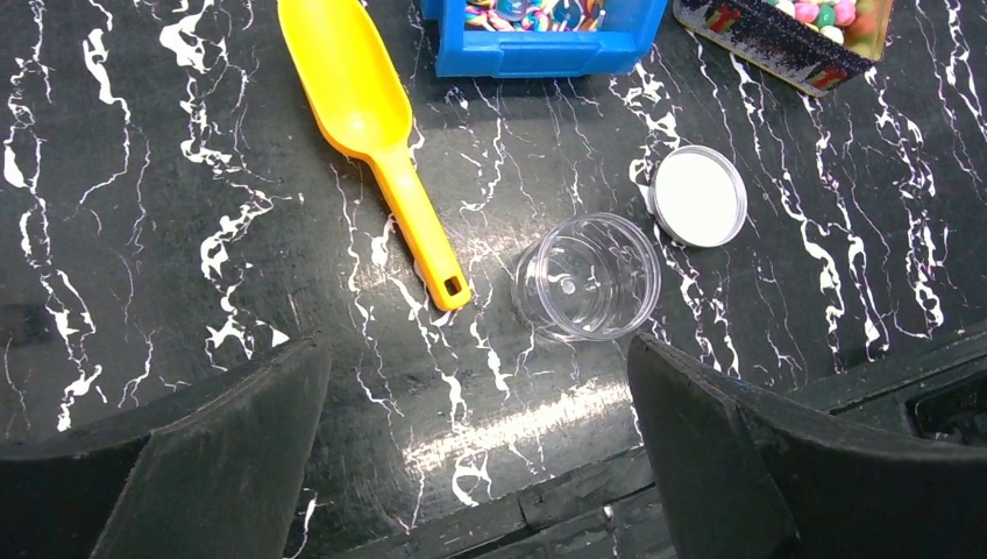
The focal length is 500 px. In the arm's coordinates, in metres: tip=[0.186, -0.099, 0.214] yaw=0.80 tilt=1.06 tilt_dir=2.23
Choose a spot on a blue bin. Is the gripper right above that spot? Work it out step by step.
Blue bin: pixel (477, 52)
Spot straight below the gripper: (407, 359)
Offset right in the picture ≈ 0.035 m
Offset up in the picture ≈ 0.199 m
Picture right, in the arm's axes = (cos(yaw), sin(yaw)) = (cos(0.80), sin(0.80)) = (0.697, 0.717)
Picture up, in the arm's axes = (-sin(yaw), cos(yaw)) = (-0.717, 0.697)
Move = offset right · picture right + offset up · picture up = 0.035 · (0.697, 0.717) + 0.199 · (-0.717, 0.697) = (-0.118, 0.164) m
New position = tip + move = (0.186, -0.099) + (-0.118, 0.164) = (0.068, 0.065) m
Distance to move = √((-0.118)² + 0.164²) = 0.202 m
Lined up (within 0.02 m)? 0.202 ≥ 0.02, so no
